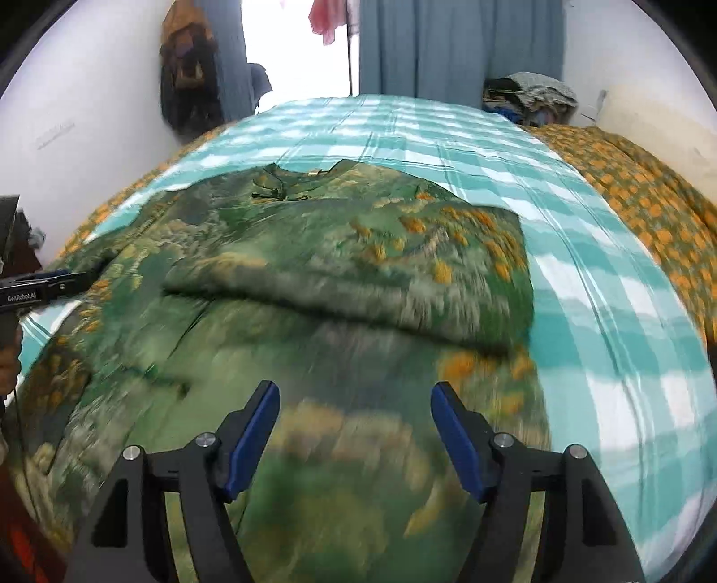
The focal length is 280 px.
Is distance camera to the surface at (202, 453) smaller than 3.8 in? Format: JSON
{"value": true}
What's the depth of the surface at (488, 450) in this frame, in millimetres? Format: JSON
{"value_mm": 69}
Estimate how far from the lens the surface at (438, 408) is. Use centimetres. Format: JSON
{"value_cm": 10.2}
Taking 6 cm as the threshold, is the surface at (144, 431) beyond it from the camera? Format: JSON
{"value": true}
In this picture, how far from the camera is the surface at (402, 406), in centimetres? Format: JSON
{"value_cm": 15.6}
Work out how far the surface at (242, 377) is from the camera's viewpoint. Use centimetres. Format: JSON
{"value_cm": 17.0}
